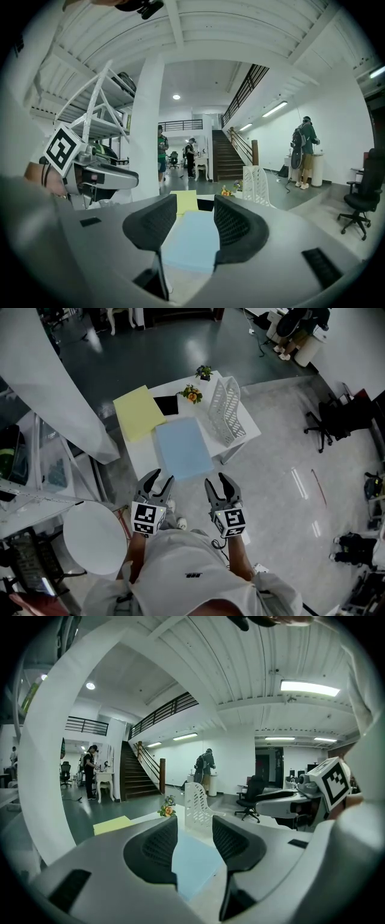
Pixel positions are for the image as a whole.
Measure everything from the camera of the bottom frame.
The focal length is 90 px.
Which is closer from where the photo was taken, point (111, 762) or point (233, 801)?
point (111, 762)

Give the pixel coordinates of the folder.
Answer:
[196, 863]

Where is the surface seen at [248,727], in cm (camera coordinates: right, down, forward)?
(192.6, -155.0, 275.6)

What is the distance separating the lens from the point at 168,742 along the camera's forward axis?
484.1 cm

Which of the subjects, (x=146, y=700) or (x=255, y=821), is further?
(x=146, y=700)

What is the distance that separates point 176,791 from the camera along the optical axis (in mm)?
3673

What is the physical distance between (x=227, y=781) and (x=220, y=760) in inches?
32.90

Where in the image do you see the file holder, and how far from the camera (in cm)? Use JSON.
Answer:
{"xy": [196, 804], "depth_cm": 55.1}

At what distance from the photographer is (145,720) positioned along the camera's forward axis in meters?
4.265

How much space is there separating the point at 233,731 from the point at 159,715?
128.30 inches

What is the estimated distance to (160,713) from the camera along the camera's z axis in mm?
3555

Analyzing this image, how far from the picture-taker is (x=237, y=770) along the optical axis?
298.2 centimetres

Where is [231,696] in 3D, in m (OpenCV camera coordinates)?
(0.868, -1.735, 1.658)

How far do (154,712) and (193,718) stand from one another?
105.04 inches

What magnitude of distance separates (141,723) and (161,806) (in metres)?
5.696

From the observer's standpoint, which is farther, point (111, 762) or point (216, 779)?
point (216, 779)

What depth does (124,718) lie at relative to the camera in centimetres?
507.6

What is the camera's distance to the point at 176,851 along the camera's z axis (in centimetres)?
34.2

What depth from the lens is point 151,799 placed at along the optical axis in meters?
2.517
